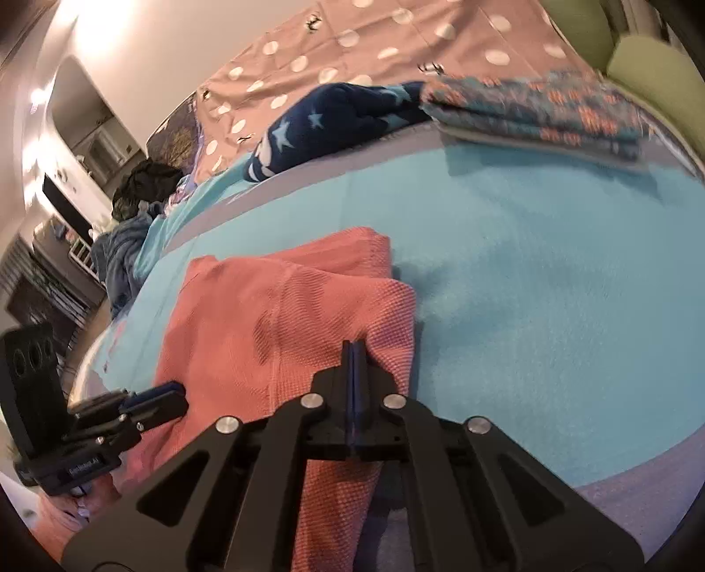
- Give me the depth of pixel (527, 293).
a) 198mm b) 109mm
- b) 109mm
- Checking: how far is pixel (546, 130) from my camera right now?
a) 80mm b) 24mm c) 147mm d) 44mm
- c) 147mm
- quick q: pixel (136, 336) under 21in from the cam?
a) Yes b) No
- a) Yes
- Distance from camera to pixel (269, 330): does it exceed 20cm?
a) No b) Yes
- a) No
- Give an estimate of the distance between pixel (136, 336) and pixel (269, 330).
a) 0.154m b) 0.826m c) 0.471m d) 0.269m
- d) 0.269m
